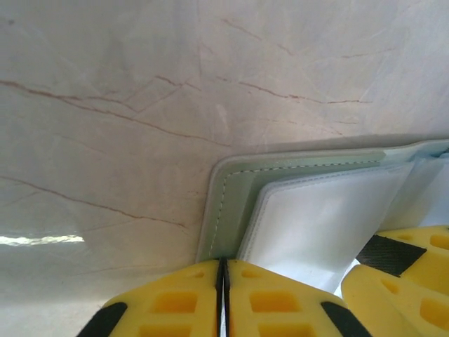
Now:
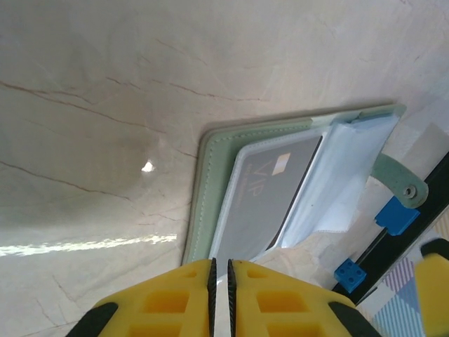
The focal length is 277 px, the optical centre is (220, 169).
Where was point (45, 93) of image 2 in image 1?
[77, 99]
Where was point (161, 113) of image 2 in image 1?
[226, 122]
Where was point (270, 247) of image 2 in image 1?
hidden
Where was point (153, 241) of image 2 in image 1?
hidden
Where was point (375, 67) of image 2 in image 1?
out of view
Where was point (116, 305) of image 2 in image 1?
on the gripper
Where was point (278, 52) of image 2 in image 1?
[393, 33]
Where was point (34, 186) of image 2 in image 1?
[71, 212]
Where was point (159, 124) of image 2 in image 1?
[224, 136]
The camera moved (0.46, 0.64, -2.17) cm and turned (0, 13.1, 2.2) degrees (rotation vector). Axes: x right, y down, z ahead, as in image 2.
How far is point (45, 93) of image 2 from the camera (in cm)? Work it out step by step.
Match in image 1: (77, 99)
Lens distortion: small
Corrected for the turn = (77, 99) rotated by (0, -13.1, -2.2) degrees = (-19, 95)
Shift in x = -19 − 45 = -64 px
Pixels from centre = -19 − 220 = -239 px
Depth = (focal length × move right − pixels from centre × move ahead) / shift = (277 × 0.46 − (-239) × (-2.17)) / (-64) = (127.42 − 518.63) / (-64) = -391.21 / (-64) = 6.1 cm
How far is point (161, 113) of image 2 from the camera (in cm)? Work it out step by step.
Match in image 1: (226, 122)
Lens distortion: small
Corrected for the turn = (226, 122) rotated by (0, -13.1, -2.2) degrees = (160, 122)
Shift in y = 122 − 113 = 9 px, too small to triangulate
Depth by eye ≈ 8.3 cm
